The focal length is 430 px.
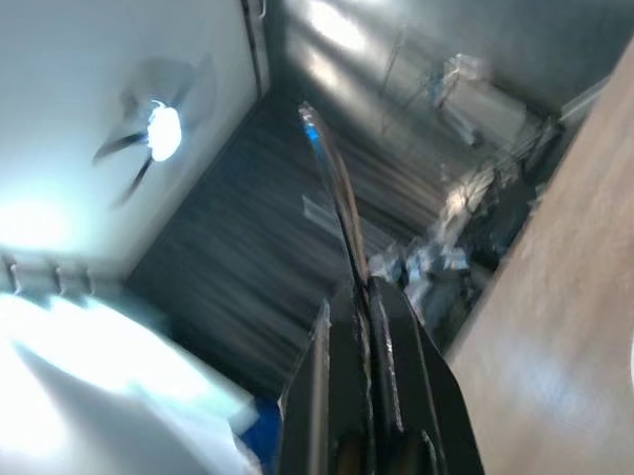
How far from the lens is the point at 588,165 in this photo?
1.800 feet

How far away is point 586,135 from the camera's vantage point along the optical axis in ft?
2.018

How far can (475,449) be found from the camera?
6.5 cm

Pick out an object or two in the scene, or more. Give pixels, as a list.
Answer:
- spoon (337,191)

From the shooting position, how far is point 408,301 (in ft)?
0.285

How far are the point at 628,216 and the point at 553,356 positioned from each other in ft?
0.513

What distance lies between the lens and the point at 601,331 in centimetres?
33.8

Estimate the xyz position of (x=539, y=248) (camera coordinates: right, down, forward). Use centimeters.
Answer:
(28.2, 1.3, 53.1)

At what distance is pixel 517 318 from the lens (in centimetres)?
47.3

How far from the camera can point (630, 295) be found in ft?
1.095

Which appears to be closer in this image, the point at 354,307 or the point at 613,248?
the point at 354,307

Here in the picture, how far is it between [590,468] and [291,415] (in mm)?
295

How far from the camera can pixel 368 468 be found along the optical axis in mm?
65

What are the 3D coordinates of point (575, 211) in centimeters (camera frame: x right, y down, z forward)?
(31.0, -3.2, 50.1)

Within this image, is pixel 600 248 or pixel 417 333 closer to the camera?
pixel 417 333

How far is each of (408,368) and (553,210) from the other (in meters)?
0.579

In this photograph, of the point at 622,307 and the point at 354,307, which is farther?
the point at 622,307
